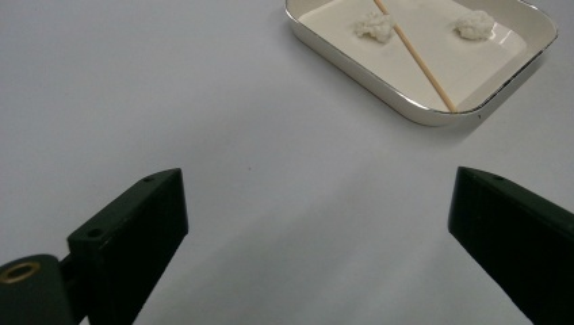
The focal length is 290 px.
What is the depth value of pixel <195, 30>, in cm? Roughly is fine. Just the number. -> 22
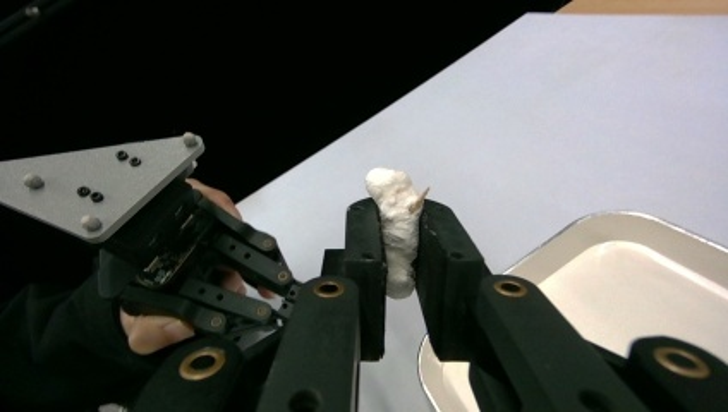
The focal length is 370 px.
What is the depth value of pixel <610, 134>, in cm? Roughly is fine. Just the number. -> 27
